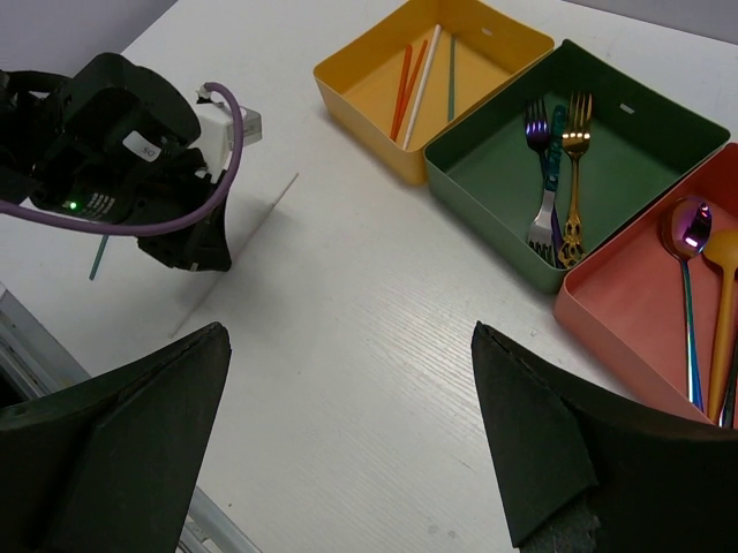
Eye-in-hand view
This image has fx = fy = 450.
[request] Which direction and how far sideways to align the fingertips with the iridescent spoon located at (686, 240)?
(a) right by 286 millimeters
(b) left by 286 millimeters
[reply] a
[request] How far is the iridescent spoon located at (686, 240) in front of your fingers, counting only the gripper's forward direction?
(a) 200 millimeters
(b) 391 millimeters
[reply] a
